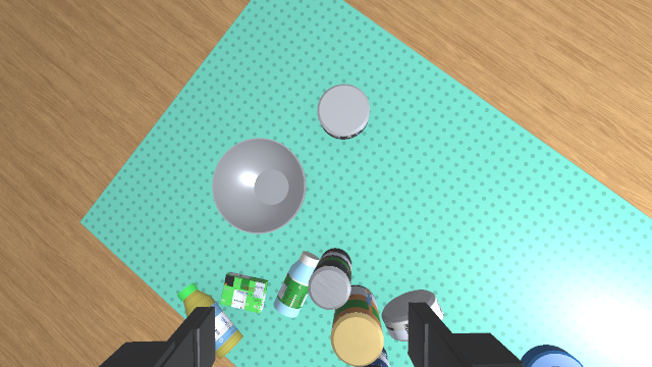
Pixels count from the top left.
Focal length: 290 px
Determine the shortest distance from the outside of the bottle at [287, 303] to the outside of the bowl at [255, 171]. about 6 centimeters
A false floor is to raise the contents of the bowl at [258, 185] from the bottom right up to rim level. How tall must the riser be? about 7 centimeters
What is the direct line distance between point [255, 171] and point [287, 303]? about 22 centimeters
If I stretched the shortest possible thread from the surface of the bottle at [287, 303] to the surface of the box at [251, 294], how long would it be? about 2 centimeters
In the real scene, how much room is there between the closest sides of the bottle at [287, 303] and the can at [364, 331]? about 5 centimeters
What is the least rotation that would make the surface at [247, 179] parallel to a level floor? about 45 deg
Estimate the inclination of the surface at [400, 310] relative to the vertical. about 0 deg
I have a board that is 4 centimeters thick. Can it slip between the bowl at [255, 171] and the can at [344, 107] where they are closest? yes
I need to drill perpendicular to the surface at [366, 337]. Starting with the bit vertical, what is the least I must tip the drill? about 0 deg
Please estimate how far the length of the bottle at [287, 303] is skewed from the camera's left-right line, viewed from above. about 65 deg
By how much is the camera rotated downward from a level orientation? about 84 deg
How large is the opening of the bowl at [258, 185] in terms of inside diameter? about 14 centimeters
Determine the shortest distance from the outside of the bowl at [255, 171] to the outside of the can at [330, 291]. about 7 centimeters
